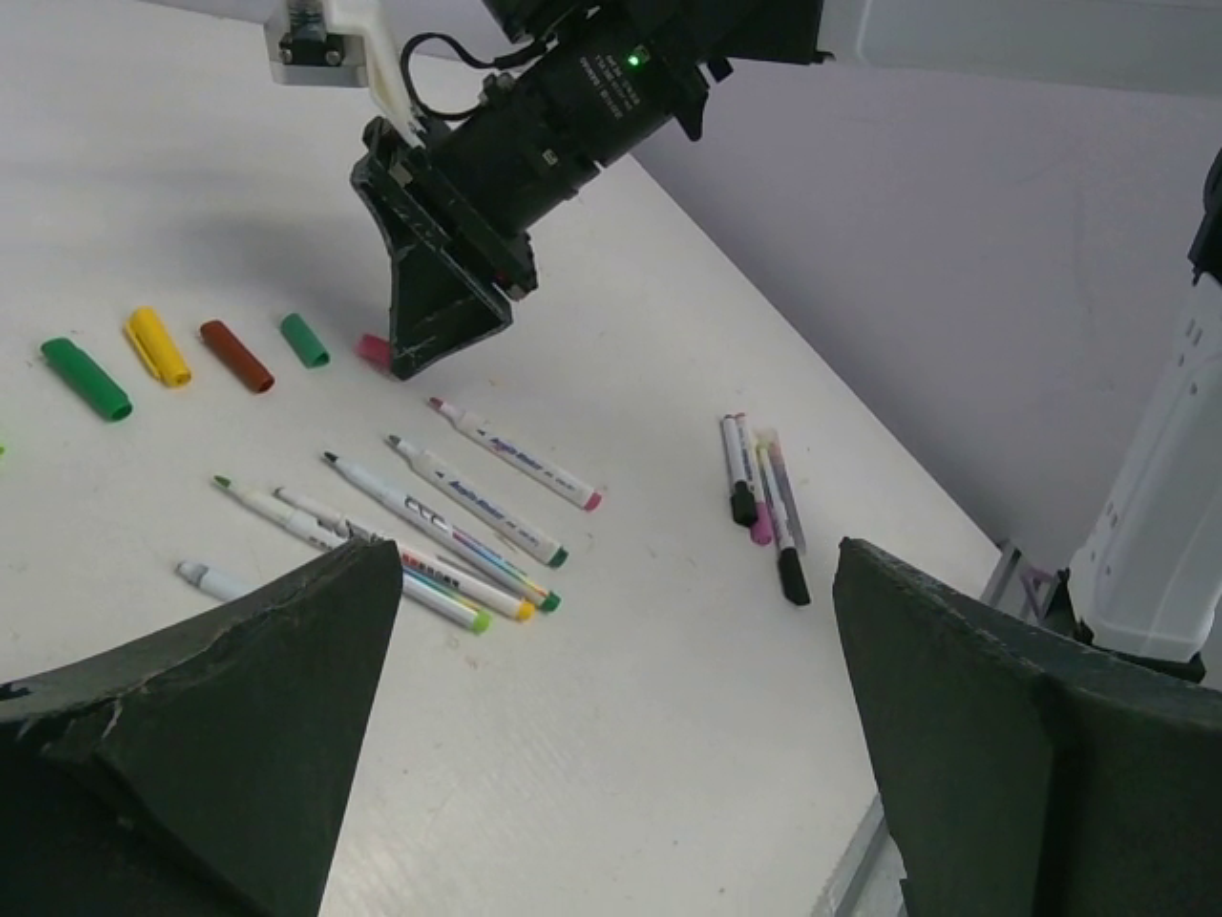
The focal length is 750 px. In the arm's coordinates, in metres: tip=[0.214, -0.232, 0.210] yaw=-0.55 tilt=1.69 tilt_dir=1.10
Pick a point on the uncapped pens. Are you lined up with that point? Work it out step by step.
Uncapped pens: at (478, 507)
Going straight down, the gripper lands at: (329, 859)
Error right in the image ≈ 0.023 m
Error up in the image ≈ 0.173 m
Image right, in the arm's axes = (cos(yaw), sin(yaw)) = (cos(-0.55), sin(-0.55)) = (0.853, -0.523)
Image up, in the arm's axes = (-sin(yaw), cos(yaw)) = (0.523, 0.853)
Move = error right × image right + error up × image up = 0.023 × (0.853, -0.523) + 0.173 × (0.523, 0.853) = (0.110, 0.136) m
Goal = tip + move = (0.214, -0.232) + (0.110, 0.136) = (0.324, -0.096) m
Distance to move = √(0.110² + 0.136²) = 0.175 m
Lined up (within 0.02 m)? 0.175 ≥ 0.02, so no
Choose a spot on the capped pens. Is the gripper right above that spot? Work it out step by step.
Capped pens: at (760, 528)
Going straight down, the gripper lands at: (329, 859)
Error right in the image ≈ 0.219 m
Error up in the image ≈ 0.255 m
Image right, in the arm's axes = (cos(yaw), sin(yaw)) = (cos(-0.55), sin(-0.55)) = (0.853, -0.523)
Image up, in the arm's axes = (-sin(yaw), cos(yaw)) = (0.523, 0.853)
Move = error right × image right + error up × image up = 0.219 × (0.853, -0.523) + 0.255 × (0.523, 0.853) = (0.320, 0.103) m
Goal = tip + move = (0.214, -0.232) + (0.320, 0.103) = (0.534, -0.129) m
Distance to move = √(0.320² + 0.103²) = 0.336 m
Lined up (within 0.02 m)? 0.336 ≥ 0.02, so no
